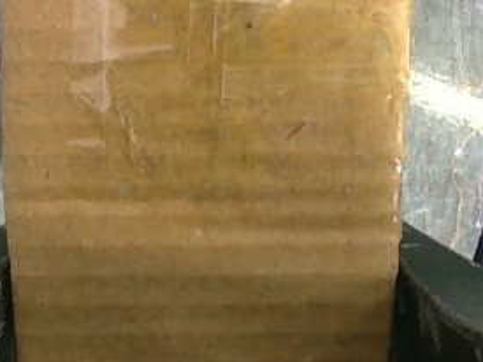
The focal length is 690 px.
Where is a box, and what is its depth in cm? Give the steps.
Location: (206, 55)
Opposite edges: (7, 209), (397, 209)
Span in the image = 397 - 7 = 390 px
Physical span ~ 4.8 cm
Depth = focal length * physical span / span in the image = 690 * 4.8 / 390 = 8.5 cm
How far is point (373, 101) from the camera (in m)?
0.08
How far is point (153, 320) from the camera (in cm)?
8.6
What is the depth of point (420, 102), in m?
0.32
